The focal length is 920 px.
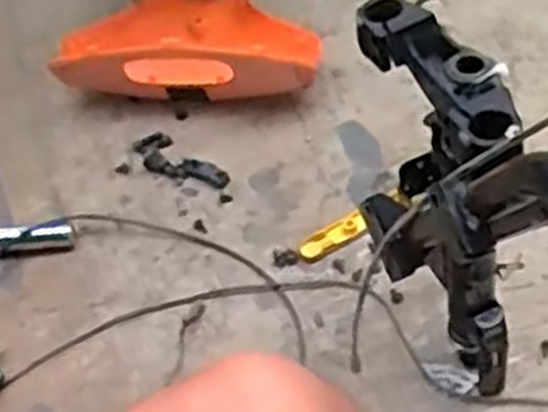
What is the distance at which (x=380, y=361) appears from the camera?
0.88 metres

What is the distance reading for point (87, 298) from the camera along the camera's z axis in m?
0.93

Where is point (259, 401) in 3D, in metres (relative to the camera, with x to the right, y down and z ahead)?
(-0.006, 0.081, 0.377)

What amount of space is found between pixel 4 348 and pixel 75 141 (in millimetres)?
239

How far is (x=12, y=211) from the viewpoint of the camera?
996 millimetres

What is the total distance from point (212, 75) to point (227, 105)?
0.05 metres

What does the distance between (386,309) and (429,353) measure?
6.3 centimetres

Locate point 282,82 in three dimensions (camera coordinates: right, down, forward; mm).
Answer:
(11, -134, 1011)

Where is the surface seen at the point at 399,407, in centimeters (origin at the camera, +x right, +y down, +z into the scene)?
(11.7, 18.8, 84.2)

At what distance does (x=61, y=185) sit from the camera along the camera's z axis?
1.00 meters

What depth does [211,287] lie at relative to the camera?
933 mm

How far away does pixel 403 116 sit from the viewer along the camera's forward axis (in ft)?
3.38

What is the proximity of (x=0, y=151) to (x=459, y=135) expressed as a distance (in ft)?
1.99

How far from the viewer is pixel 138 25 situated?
1.06 metres

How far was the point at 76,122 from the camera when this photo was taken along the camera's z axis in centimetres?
102.9

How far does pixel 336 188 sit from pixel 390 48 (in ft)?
1.16

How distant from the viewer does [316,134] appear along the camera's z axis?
101.4 cm

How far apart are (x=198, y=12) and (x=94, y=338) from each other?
1.268 feet
